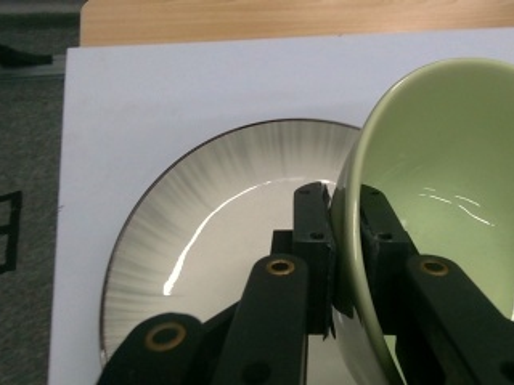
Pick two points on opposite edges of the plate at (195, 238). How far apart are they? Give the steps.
Physical size ≈ 14.1 cm
Edges: (102, 355), (295, 119)
Size in pixels = sqrt((295 - 102)^2 + (355 - 119)^2) = 305 px
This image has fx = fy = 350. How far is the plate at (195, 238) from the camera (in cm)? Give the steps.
Depth = focal length * physical size / size in pixels = 350 * 14.1 / 305 = 16.2 cm
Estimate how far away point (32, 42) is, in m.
1.005
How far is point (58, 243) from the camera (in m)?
0.176
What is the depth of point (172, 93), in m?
0.232
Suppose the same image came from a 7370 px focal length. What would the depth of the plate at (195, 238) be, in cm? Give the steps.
Depth = focal length * physical size / size in pixels = 7370 * 14.1 / 305 = 340.7 cm
